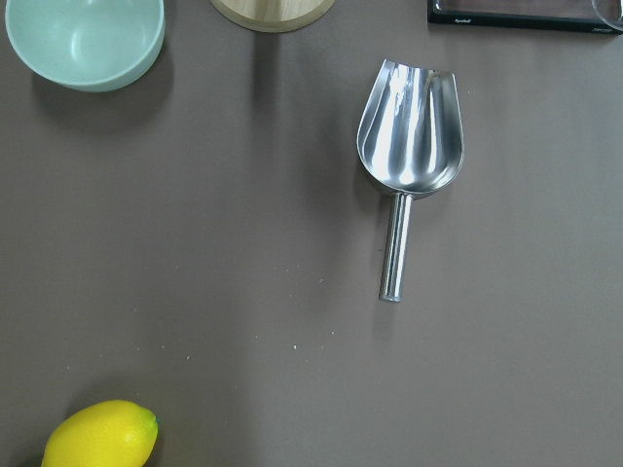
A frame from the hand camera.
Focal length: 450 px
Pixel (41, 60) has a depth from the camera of 400 mm.
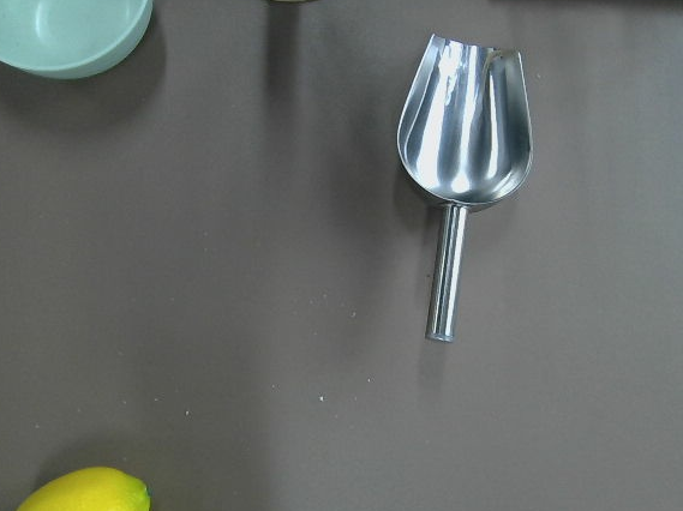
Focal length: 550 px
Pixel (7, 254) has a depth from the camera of 412 mm.
